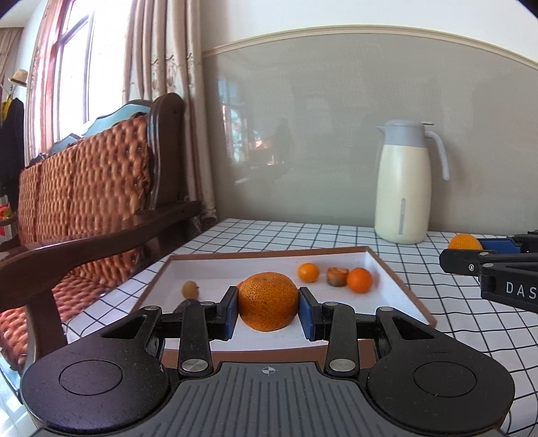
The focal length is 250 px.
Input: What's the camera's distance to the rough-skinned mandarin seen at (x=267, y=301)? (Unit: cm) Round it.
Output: approximately 13 cm
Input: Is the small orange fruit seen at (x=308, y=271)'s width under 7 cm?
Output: yes
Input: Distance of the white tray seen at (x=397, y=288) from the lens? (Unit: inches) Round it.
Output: approximately 11 in
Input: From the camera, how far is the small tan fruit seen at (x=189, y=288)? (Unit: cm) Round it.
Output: approximately 34 cm
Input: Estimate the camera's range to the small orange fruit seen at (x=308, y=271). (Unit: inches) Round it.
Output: approximately 15 in
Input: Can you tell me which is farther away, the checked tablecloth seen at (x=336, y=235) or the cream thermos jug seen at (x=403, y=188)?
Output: the checked tablecloth
